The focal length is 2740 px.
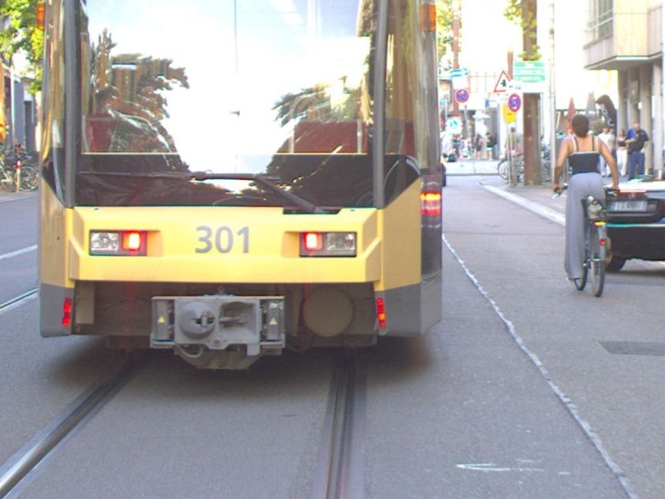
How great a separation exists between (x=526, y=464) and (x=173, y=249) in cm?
340

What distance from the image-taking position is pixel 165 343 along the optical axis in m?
16.5

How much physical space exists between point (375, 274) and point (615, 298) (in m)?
11.6

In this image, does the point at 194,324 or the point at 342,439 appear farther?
the point at 194,324

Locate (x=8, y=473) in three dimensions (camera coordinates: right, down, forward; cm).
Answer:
(-149, 102, 1274)

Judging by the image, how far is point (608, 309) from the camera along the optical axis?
2500 centimetres

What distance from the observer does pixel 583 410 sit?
50.5 ft

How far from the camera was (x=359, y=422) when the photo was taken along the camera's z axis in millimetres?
14739

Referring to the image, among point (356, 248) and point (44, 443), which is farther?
point (356, 248)

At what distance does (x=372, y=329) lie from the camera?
53.6 feet

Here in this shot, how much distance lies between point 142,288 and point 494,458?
10.2 ft

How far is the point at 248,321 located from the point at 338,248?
708mm

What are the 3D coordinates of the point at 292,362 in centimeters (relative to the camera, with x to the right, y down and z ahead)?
(-23, 66, 1611)

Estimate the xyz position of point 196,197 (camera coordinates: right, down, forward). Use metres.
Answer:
(-0.77, -0.30, 15.58)

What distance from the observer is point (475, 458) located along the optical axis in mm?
13006

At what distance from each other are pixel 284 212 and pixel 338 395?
4.09 ft

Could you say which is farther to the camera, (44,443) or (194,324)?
(194,324)

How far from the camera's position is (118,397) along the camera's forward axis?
52.8 feet

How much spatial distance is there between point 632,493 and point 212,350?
12.3 feet

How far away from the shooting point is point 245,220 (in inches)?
609

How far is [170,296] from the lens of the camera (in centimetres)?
1641
